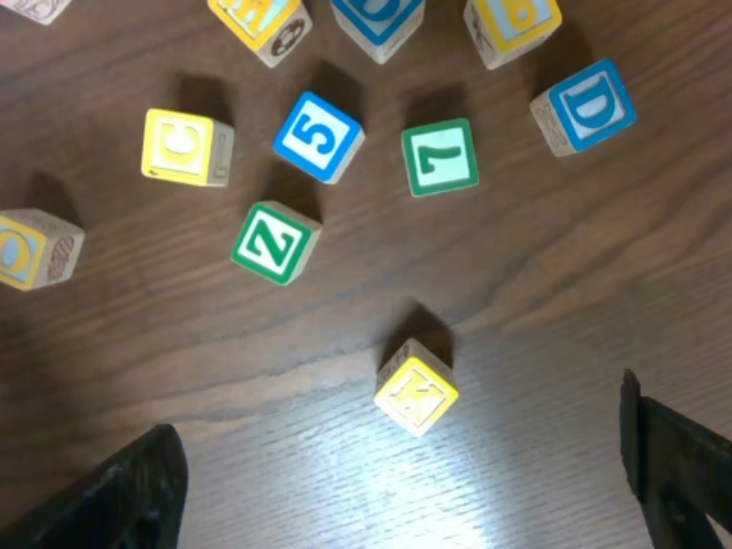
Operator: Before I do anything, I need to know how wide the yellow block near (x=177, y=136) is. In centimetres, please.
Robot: 3.0
